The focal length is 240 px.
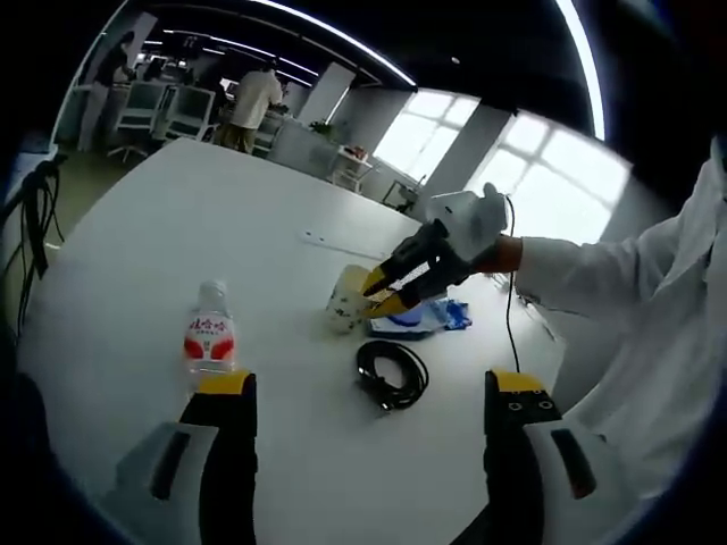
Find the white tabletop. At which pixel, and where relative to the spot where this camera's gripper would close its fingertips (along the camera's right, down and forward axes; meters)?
[203, 227], offset (-0.285, -0.124, 0.210)

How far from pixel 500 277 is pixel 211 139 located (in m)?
2.856

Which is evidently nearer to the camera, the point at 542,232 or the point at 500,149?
the point at 542,232

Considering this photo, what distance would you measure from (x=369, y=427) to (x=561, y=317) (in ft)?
7.701

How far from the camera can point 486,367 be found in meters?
0.466

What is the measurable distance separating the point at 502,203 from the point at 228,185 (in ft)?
1.954

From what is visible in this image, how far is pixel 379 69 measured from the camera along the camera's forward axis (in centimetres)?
385.6

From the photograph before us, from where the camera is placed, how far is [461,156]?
2.839m

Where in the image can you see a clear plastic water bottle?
(210,337)

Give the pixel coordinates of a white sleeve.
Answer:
(591, 273)

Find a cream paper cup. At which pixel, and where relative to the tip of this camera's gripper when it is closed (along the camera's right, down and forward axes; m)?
(348, 298), offset (-0.026, -0.016, 0.175)

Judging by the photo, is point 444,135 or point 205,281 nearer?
point 205,281

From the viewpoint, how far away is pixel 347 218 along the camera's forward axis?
754 millimetres

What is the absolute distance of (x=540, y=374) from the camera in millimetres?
599

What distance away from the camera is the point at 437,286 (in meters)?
0.267

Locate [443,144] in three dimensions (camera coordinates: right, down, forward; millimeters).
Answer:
(1112, -1930, 3194)

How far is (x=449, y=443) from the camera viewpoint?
249 mm

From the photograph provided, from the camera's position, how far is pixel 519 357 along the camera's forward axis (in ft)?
2.024

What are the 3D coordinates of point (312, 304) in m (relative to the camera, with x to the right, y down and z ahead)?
(-0.087, 0.051, 0.349)

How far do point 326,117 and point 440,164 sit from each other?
351.1 cm

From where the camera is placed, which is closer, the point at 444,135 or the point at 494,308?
the point at 494,308
